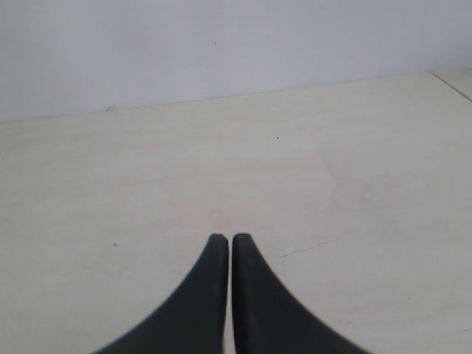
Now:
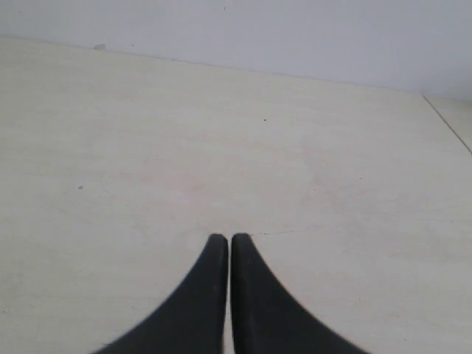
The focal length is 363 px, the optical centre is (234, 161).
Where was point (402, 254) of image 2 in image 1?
[443, 242]
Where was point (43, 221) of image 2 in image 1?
[85, 285]
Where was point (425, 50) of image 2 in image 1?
[421, 30]
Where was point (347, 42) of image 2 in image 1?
[340, 42]
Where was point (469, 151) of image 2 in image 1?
out of view
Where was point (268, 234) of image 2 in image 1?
[300, 251]
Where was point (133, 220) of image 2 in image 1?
[166, 265]
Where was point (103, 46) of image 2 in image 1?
[113, 106]
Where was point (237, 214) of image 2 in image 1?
[265, 237]
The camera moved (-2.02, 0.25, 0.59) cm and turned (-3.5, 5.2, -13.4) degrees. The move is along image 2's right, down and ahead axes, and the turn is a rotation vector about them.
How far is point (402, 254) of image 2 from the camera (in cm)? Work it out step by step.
Match in image 1: (443, 242)
Lens distortion: small
With the camera's turn undone = (443, 242) rotated by (3.5, -5.2, 13.4) degrees = (379, 256)
Shift in x = 379 - 402 = -23 px
Pixels from centre = 379 - 234 = 145 px
Depth = (focal length * move right - pixels from centre * move ahead) / shift = (363 * (-2.02) - 145 * 0.59) / (-23) = (-733.26 - 85.55) / (-23) = -818.81 / (-23) = 35.6 cm
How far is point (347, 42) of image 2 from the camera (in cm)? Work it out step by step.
Match in image 1: (340, 42)
Lens distortion: small
With the camera's turn undone = (340, 42) rotated by (3.5, -5.2, 13.4) degrees = (334, 45)
Shift in x = 334 - 347 = -13 px
Pixels from centre = 334 - 234 = 100 px
Depth = (focal length * move right - pixels from centre * move ahead) / shift = (363 * (-2.02) - 100 * 0.59) / (-13) = (-733.26 - 59) / (-13) = -792.26 / (-13) = 60.9 cm
